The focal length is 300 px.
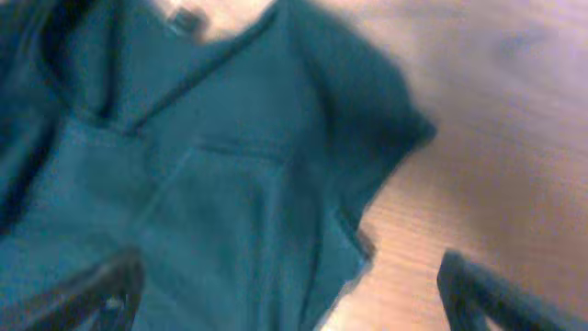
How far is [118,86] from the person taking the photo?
0.246 m

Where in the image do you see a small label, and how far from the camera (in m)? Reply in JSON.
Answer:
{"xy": [184, 17], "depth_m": 0.253}

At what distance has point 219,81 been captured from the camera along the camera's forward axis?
0.801ft

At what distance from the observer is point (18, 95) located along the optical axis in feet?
0.805

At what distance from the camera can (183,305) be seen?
0.222 meters

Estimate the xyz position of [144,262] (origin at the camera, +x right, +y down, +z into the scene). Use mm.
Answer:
(-113, 76, 228)

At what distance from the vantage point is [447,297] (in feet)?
0.294

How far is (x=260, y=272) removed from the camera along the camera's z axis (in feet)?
0.732

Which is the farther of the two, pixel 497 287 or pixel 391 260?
pixel 391 260

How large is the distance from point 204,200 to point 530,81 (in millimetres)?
275

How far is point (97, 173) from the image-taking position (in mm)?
238

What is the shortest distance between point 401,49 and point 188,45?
177mm

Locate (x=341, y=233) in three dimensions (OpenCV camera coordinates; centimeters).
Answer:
(3.8, 5.2, 22.5)

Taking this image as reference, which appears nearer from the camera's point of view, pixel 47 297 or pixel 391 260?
pixel 47 297

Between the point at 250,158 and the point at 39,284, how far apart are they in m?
0.188

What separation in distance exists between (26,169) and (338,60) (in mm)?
268

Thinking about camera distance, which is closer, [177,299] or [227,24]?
[177,299]

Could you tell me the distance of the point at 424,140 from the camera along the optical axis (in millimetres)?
233
